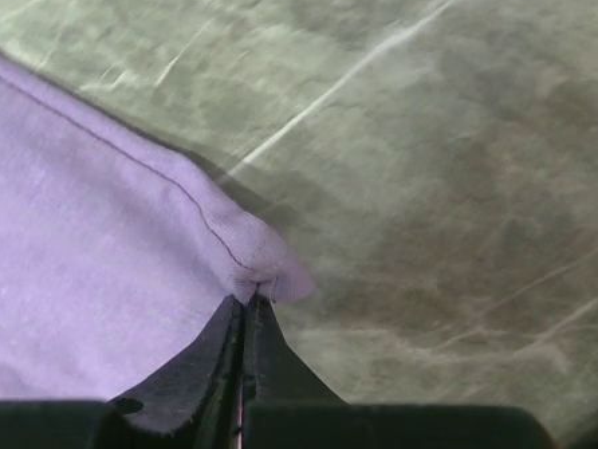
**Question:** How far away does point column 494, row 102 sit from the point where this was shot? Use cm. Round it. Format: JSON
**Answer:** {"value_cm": 15}

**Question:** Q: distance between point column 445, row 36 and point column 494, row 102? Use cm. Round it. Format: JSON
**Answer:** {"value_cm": 2}

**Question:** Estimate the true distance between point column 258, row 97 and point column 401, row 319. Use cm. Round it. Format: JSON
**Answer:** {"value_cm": 9}

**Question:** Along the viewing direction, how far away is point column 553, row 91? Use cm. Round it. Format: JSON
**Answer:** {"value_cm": 15}

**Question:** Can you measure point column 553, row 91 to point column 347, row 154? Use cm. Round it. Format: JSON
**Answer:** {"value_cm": 6}

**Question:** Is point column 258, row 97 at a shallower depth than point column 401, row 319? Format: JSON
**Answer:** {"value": true}

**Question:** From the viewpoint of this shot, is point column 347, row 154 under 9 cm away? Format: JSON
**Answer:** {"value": false}

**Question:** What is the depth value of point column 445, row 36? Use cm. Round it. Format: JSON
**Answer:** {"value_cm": 14}

